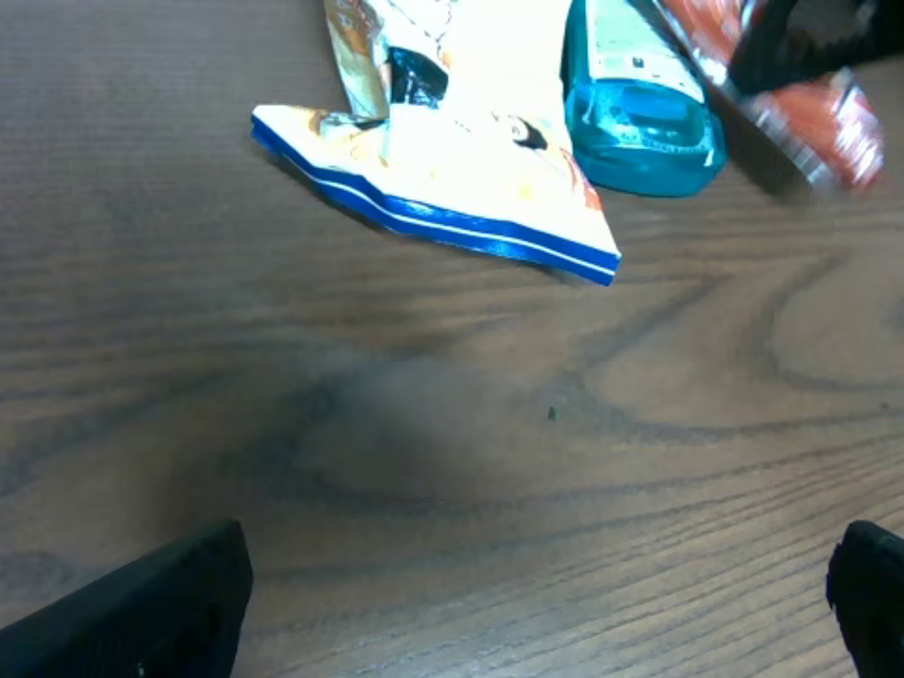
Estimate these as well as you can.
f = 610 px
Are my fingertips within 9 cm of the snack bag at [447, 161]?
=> No
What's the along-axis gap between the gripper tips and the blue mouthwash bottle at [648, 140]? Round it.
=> 21 cm
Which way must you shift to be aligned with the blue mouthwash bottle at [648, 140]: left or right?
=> Right
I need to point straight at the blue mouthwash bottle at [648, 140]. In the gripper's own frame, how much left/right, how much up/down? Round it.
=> 5 cm right / 3 cm up
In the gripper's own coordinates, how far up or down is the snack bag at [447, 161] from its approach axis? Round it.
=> 3 cm up
